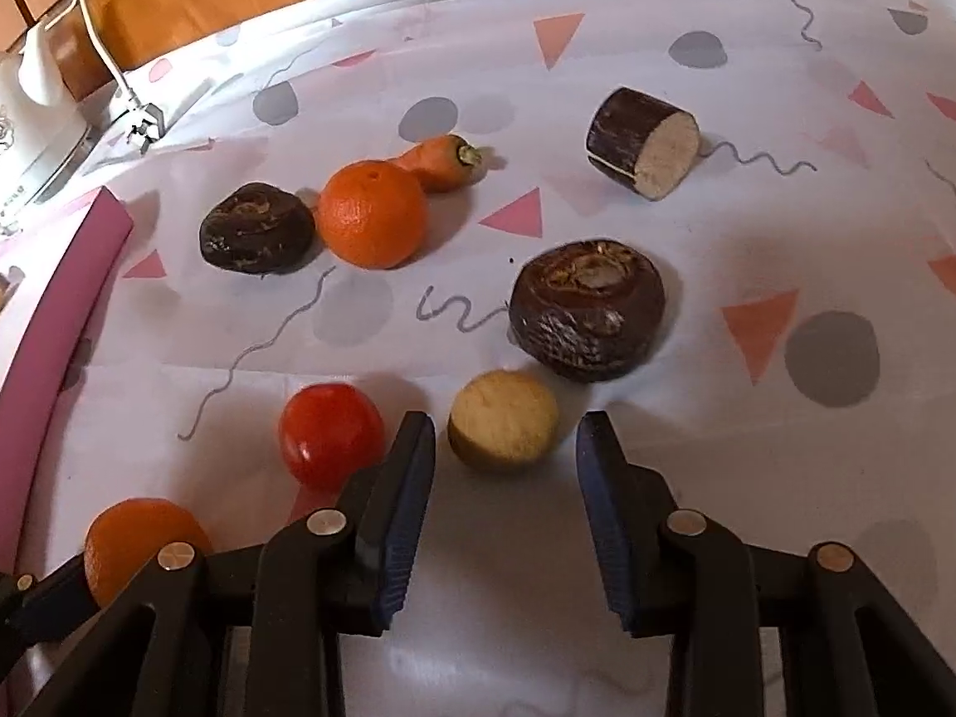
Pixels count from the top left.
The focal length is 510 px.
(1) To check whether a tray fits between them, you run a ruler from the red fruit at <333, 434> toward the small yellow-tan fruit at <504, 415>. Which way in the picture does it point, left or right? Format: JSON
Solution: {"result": "right"}
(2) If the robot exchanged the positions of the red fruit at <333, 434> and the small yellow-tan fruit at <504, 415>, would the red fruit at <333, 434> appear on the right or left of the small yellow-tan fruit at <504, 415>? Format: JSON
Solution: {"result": "right"}
